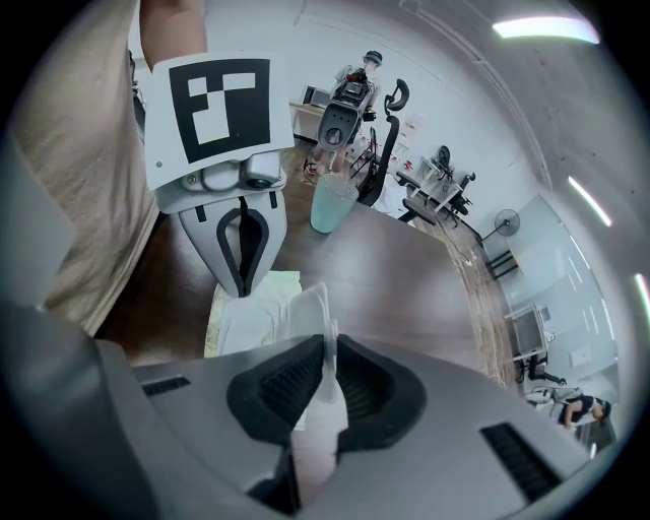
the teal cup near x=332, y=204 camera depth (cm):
26
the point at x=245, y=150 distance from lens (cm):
8
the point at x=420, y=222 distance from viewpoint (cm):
234
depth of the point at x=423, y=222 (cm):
238
